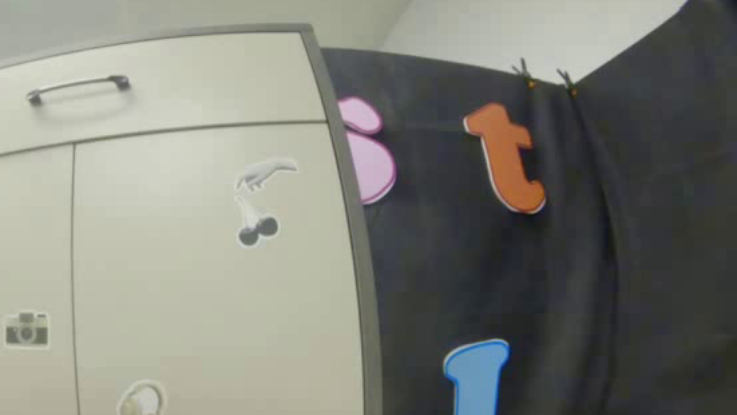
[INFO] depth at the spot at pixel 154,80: 16.1 in
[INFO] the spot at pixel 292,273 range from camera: 14.0 in
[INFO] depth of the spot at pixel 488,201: 32.6 in
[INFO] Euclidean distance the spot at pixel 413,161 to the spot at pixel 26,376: 28.1 in
